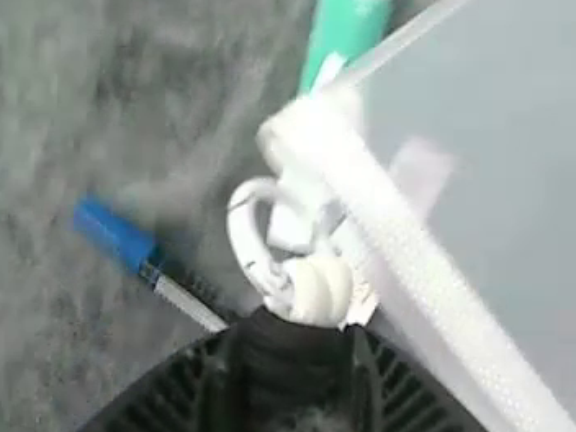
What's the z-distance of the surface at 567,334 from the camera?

approximately 8.1 in

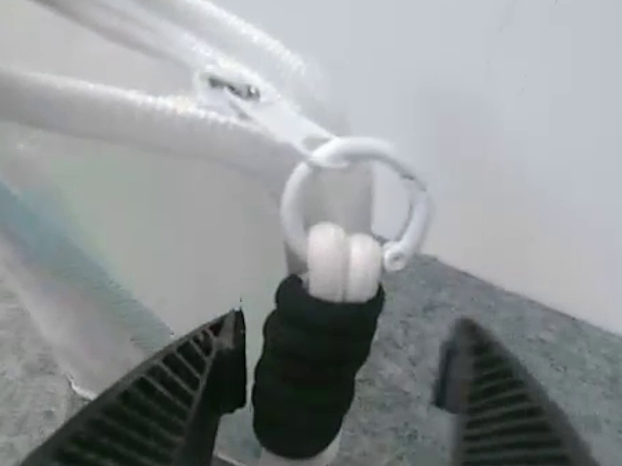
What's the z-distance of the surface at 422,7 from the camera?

approximately 13.3 in

